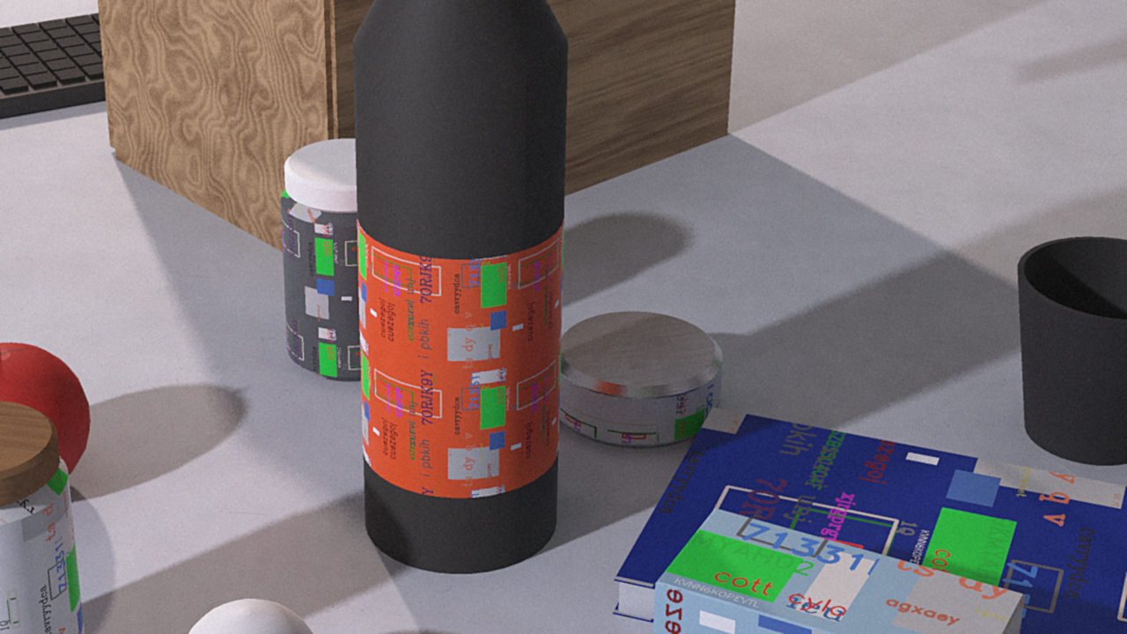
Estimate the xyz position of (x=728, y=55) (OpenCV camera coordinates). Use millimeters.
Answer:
(105, -166, 1363)

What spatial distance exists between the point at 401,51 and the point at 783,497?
0.919 feet

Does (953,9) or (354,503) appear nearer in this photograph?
(354,503)

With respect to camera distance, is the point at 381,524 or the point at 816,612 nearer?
the point at 816,612

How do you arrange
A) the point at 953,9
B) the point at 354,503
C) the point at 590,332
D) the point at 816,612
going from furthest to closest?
the point at 953,9, the point at 590,332, the point at 354,503, the point at 816,612

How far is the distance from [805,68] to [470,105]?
0.692 meters

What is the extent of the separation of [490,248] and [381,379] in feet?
0.276

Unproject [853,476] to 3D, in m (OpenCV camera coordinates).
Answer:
(0.134, 0.074, 0.993)

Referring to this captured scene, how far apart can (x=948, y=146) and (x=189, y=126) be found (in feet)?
1.584

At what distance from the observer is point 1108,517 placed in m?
0.968

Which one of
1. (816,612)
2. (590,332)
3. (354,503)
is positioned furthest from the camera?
(590,332)

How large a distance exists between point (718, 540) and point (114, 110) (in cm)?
61.8

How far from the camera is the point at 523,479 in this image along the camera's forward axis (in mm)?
939

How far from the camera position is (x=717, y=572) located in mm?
828

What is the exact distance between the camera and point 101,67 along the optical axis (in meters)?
1.427

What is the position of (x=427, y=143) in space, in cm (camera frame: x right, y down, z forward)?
(-5.4, -6.9, 85.4)

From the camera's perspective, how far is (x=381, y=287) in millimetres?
898

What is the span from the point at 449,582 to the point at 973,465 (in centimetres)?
25.3

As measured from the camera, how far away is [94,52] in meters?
1.459

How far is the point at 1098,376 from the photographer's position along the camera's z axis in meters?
1.010

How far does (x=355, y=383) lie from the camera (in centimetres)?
109.7

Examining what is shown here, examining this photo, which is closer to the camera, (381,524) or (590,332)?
(381,524)

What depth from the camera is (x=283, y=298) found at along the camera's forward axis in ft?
3.865
